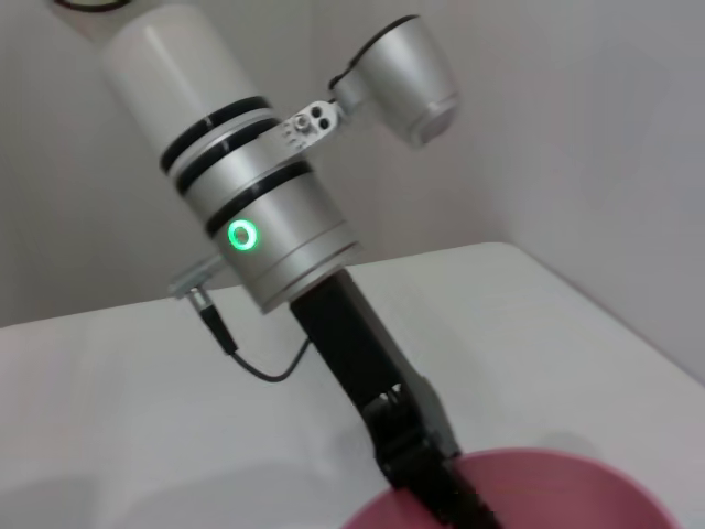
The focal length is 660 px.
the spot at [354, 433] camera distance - 499 millimeters.
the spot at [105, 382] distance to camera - 581 millimeters.
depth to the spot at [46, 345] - 648 millimeters.
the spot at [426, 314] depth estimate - 654 millimeters.
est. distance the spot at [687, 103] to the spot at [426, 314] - 291 millimeters.
